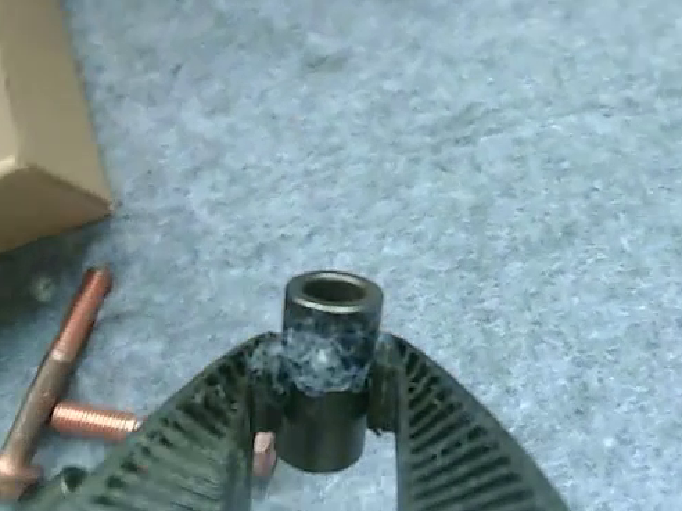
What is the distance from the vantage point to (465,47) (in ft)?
0.698

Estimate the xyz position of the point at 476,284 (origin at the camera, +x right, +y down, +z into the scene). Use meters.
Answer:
(0.044, 0.009, 0.202)

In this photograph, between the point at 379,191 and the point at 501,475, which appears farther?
the point at 379,191

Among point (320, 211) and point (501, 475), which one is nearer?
point (501, 475)

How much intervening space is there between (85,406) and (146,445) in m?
0.126

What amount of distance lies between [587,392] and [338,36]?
0.144m

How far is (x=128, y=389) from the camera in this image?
0.210 metres

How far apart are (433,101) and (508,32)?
3.6cm

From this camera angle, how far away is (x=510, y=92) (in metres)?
0.209

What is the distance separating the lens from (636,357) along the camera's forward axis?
0.193 meters

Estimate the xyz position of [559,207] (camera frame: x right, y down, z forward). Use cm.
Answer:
(7.1, -1.6, 20.2)

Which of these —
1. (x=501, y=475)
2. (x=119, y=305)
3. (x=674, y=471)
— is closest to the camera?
(x=501, y=475)

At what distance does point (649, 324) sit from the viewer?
0.194m

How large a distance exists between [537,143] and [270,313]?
4.13 inches

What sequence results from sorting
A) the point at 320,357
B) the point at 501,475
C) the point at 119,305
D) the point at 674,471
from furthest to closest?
the point at 119,305
the point at 674,471
the point at 320,357
the point at 501,475

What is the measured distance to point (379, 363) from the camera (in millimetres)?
117

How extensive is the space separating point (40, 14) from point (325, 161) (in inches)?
4.18

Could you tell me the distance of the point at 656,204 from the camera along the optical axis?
199 mm

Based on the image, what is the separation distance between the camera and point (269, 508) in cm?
20.0

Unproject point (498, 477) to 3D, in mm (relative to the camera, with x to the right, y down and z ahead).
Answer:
(22, 31, 89)

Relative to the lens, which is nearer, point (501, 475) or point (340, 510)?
point (501, 475)

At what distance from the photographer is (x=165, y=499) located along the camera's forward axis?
8.6 cm

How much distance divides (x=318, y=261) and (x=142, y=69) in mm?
95
